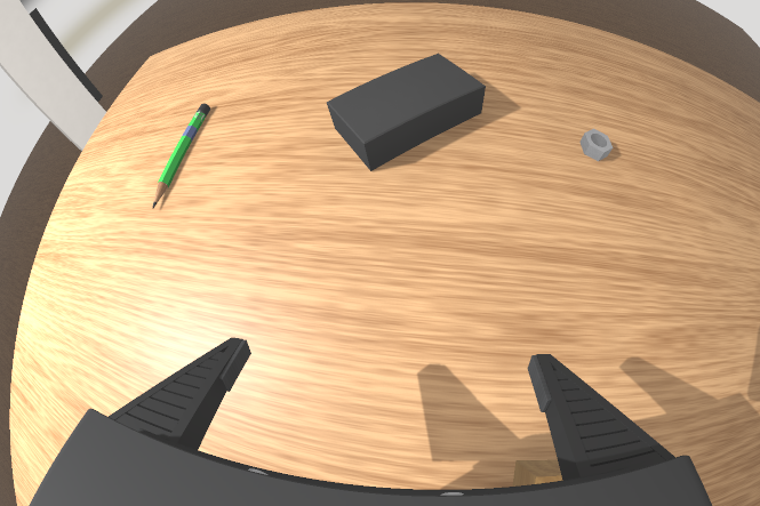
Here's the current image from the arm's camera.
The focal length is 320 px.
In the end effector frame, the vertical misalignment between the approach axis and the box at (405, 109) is seven centimetres up.
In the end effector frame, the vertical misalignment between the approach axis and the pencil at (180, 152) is six centimetres up.
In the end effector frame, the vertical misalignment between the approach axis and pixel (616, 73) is twelve centimetres up.
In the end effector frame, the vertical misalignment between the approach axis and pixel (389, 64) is eleven centimetres up.
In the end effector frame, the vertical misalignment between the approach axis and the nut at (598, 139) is six centimetres up.
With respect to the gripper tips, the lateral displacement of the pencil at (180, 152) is eighteen centimetres left.
